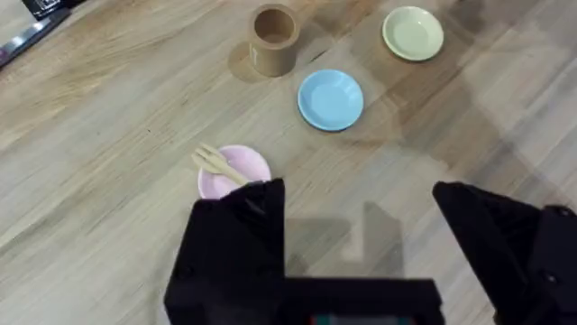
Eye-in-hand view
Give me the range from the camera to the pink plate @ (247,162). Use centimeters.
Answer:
It's about 36.9 cm away.
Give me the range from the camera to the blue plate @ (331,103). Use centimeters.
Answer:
It's about 39.8 cm away.
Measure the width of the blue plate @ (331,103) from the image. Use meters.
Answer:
Around 0.079 m, I'd say.
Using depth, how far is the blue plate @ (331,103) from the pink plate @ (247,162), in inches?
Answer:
Best guess: 4.9 in.
